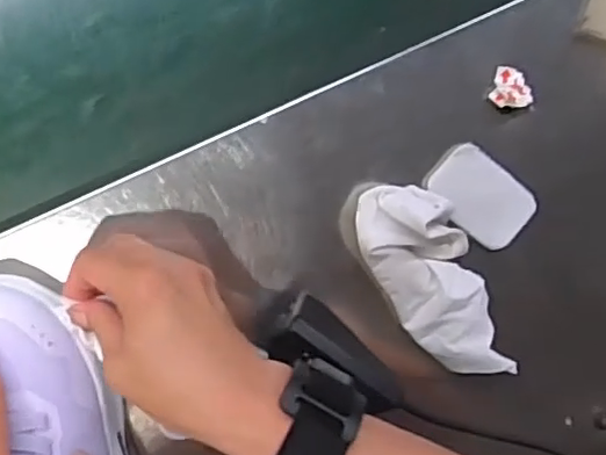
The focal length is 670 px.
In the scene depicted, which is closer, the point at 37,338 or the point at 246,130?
the point at 37,338

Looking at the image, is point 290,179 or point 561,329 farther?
point 561,329

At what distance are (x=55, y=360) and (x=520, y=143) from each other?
0.938 feet

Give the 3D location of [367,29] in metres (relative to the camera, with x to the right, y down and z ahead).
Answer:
(0.037, -0.117, 0.408)

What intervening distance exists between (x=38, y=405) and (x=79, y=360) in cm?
3.1

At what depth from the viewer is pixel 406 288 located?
381 millimetres

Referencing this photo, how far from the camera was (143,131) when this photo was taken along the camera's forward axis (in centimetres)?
38.8

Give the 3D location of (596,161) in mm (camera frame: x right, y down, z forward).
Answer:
(167, -38, 420)

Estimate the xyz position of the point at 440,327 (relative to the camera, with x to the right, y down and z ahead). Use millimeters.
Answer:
(75, 56, 393)

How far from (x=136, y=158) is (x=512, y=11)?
0.226m

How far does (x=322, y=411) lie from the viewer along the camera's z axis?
0.295 m

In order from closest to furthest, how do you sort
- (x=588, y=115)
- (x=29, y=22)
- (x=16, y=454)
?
(x=16, y=454), (x=29, y=22), (x=588, y=115)

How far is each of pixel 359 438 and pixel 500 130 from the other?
201mm

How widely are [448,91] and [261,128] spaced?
0.108m

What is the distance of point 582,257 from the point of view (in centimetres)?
43.6

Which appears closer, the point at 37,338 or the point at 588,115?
the point at 37,338

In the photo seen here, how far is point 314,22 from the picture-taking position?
0.405m

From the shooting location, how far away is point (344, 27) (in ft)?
1.335

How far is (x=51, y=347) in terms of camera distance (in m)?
0.329

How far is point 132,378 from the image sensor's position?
301mm

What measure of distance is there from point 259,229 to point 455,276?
0.360ft

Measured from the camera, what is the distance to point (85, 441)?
327 mm

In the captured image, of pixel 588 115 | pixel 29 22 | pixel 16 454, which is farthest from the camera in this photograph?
pixel 588 115
